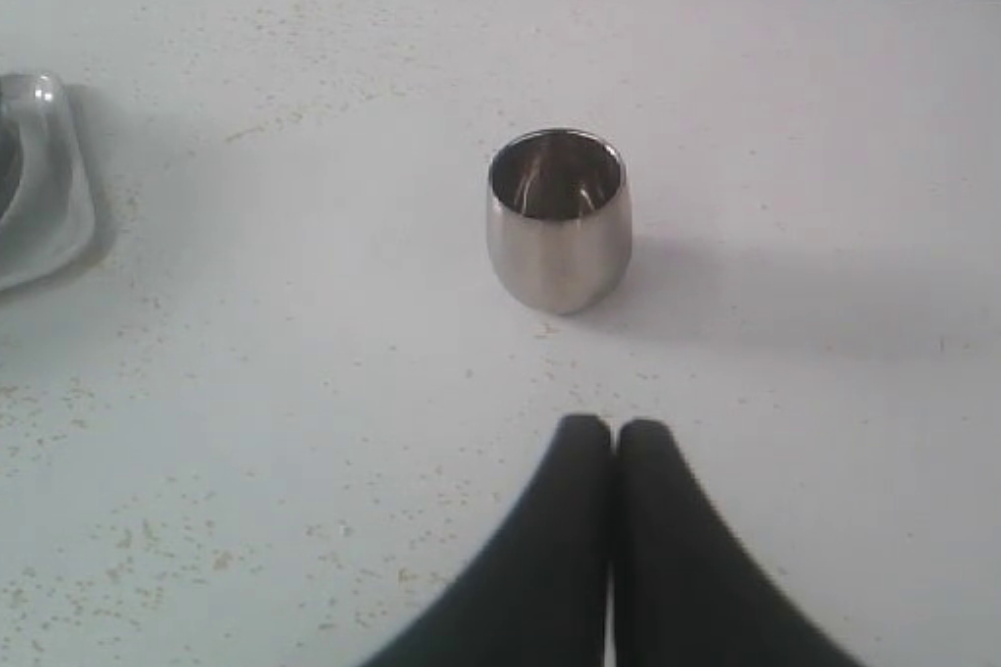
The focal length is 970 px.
[request] How wide do my fingers need to spread to hold the smooth round steel cup, in inches?
[reply] 2.7 inches
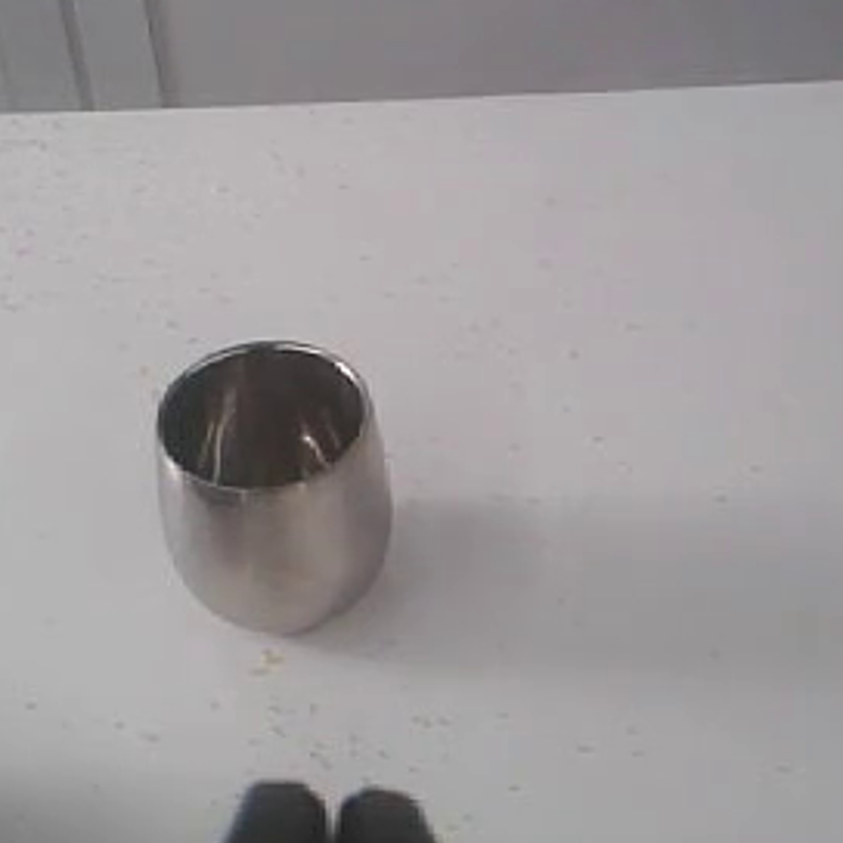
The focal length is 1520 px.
[request] How wide do my fingers need to spread to hold the small steel cup, in inches?
[reply] 2.8 inches
